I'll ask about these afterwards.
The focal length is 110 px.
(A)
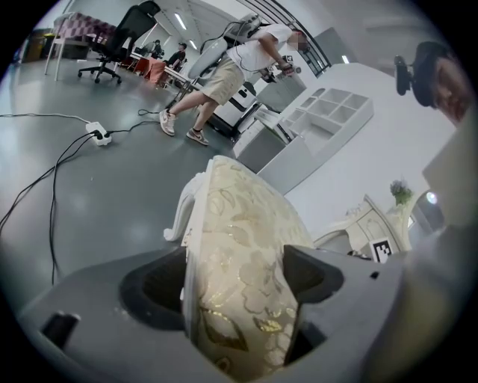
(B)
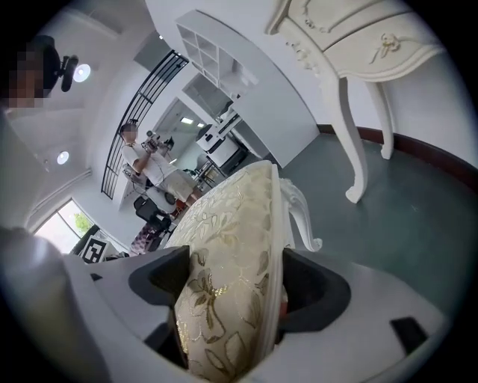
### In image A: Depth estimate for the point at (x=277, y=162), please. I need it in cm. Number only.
110

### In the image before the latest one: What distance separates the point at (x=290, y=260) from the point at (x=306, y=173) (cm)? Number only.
148

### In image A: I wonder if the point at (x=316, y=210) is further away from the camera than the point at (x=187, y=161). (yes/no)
yes

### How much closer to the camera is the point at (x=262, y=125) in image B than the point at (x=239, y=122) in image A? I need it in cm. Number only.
155

